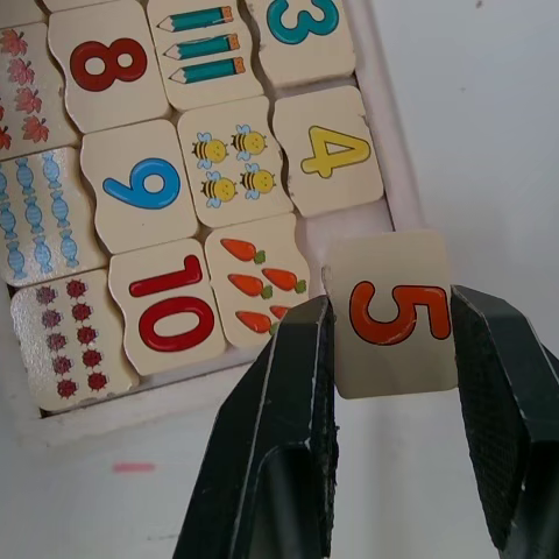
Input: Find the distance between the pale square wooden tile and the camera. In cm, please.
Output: Around 9.5 cm.
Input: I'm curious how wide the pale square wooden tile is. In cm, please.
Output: Around 2.4 cm, I'd say.
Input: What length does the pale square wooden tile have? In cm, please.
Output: I'd say 3.5 cm.
